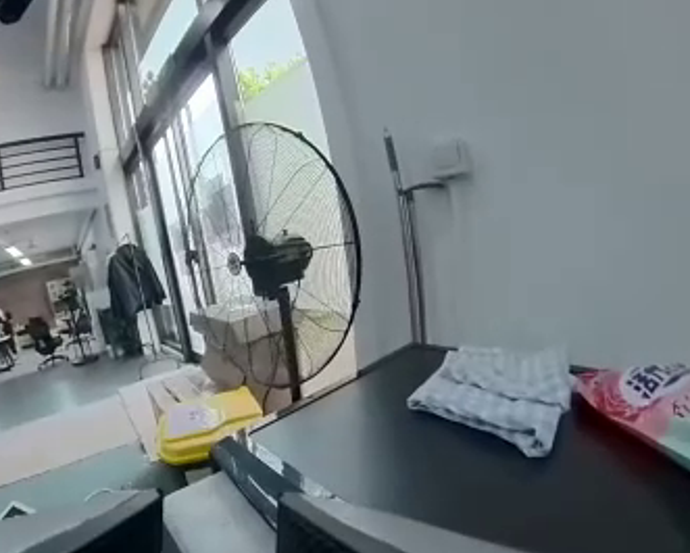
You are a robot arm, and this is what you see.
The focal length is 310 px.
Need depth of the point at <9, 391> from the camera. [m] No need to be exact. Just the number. 2.22
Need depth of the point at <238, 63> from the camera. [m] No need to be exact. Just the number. 1.71
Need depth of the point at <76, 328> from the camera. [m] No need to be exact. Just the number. 3.41
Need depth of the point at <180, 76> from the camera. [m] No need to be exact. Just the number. 1.93
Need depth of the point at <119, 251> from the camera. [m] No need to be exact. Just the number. 2.55
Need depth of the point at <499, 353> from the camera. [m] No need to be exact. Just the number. 0.50
